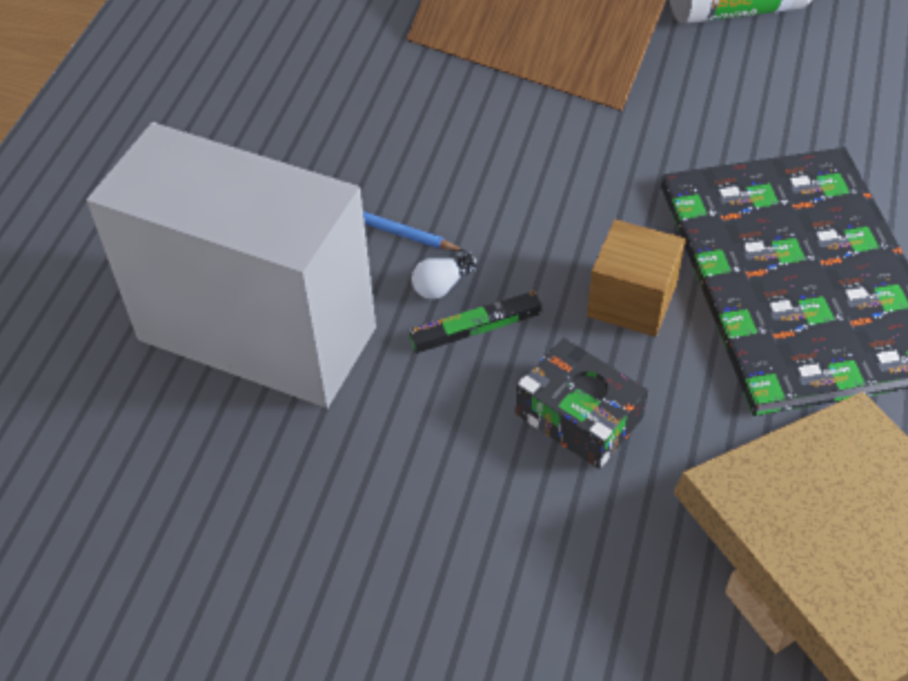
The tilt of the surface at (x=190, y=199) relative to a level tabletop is 0 degrees.
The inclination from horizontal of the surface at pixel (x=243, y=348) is 90 degrees.
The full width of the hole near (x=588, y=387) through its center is 0.023 metres.
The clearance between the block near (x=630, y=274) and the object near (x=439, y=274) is 0.075 metres.
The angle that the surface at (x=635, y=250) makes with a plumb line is 90 degrees.
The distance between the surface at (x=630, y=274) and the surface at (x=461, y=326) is 0.109 metres.
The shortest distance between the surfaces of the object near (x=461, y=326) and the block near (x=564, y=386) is 0.041 metres.
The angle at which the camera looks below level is 53 degrees.
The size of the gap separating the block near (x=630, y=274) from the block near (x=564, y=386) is 0.042 metres.
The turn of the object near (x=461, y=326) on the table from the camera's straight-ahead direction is 71 degrees.
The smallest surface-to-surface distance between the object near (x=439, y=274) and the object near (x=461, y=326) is 0.018 metres.
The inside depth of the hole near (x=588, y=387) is 0.005 metres.
